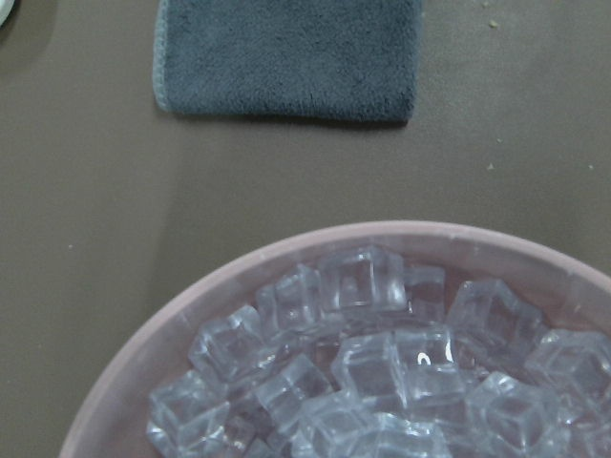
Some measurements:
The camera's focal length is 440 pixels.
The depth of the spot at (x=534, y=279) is 13.6 centimeters.
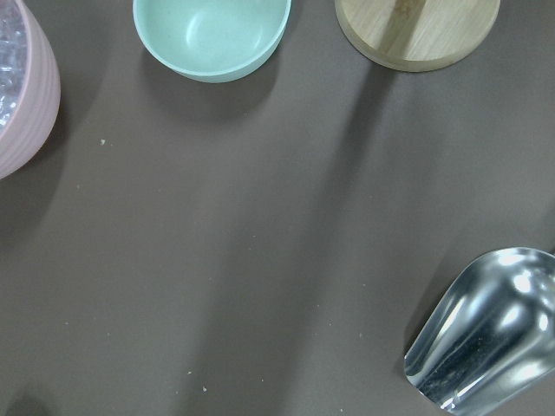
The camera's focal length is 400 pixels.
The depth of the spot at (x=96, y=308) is 36.7 centimeters.
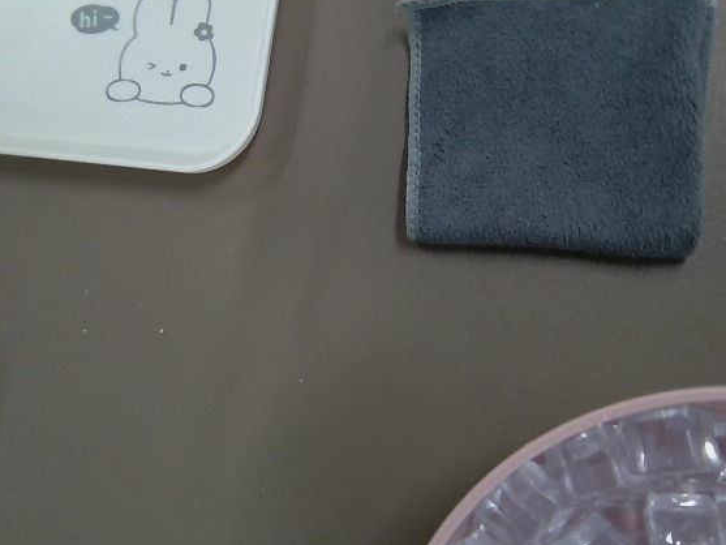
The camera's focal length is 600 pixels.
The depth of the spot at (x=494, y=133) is 27.1 centimeters.
